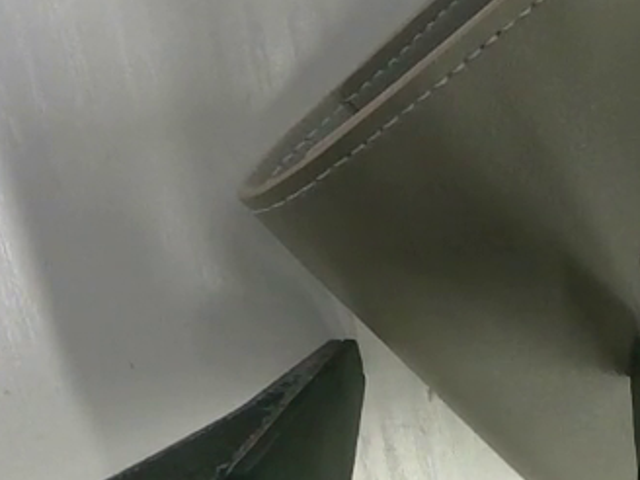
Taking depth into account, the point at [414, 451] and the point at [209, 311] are 5 centimeters apart.
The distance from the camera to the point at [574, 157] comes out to 12 centimeters.
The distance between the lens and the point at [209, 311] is 14 centimeters.
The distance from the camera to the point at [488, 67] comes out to 12 centimeters.
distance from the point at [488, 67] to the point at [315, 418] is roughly 5 centimeters
